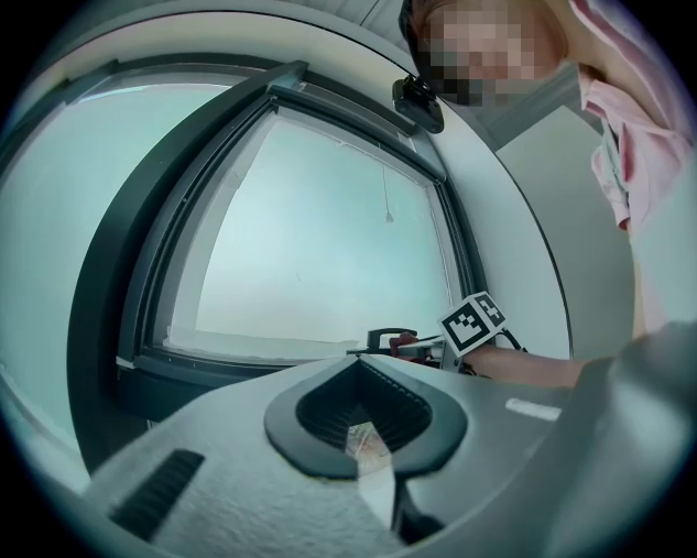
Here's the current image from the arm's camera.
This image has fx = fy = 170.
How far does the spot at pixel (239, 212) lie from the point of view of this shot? 31.4 cm
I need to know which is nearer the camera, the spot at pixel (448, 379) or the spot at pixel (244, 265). the spot at pixel (448, 379)
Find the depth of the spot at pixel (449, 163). 69.4 cm
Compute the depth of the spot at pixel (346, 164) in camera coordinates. 50.8 cm
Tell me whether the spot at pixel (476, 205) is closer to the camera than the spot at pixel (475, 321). no
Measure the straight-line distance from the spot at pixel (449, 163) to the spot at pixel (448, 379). 103.8 cm
